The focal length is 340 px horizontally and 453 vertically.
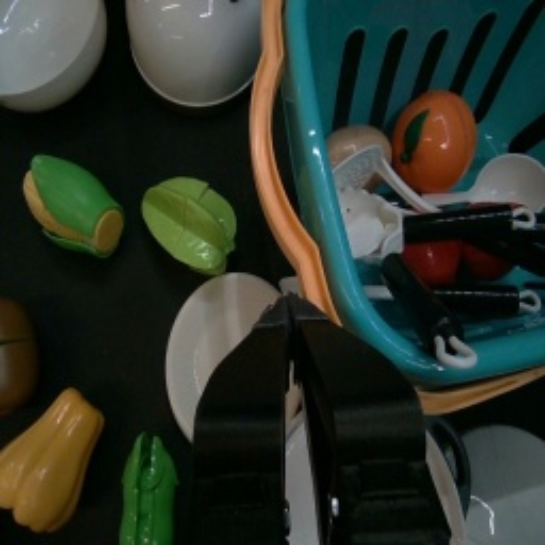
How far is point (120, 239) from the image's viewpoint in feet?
0.861

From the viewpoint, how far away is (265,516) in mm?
66

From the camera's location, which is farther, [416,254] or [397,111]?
[397,111]

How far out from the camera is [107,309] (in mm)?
249

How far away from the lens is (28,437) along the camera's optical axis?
200 mm

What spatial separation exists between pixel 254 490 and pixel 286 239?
0.268 ft

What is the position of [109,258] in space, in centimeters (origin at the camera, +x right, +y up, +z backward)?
(-12.8, 0.7, -25.8)

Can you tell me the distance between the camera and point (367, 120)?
25.5 cm

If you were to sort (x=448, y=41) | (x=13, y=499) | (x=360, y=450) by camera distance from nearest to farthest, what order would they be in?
(x=360, y=450), (x=13, y=499), (x=448, y=41)

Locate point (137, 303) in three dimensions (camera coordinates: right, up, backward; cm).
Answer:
(-10.3, -1.8, -25.1)

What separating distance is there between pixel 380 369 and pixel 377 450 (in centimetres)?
1.7

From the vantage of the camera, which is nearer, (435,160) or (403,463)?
(403,463)

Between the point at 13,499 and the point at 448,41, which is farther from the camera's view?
the point at 448,41

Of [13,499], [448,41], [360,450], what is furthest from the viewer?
[448,41]

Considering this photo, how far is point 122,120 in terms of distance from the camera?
0.946 ft

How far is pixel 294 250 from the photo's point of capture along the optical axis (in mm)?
136

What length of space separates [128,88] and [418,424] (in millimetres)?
314

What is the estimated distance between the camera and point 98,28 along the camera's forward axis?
0.906ft

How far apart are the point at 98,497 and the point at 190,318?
0.347 ft

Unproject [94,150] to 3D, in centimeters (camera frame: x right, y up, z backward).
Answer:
(-15.2, 7.7, -28.0)

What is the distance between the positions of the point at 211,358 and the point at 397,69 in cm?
19.9

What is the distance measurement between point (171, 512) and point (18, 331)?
0.447ft

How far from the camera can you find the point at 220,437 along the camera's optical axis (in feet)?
0.232
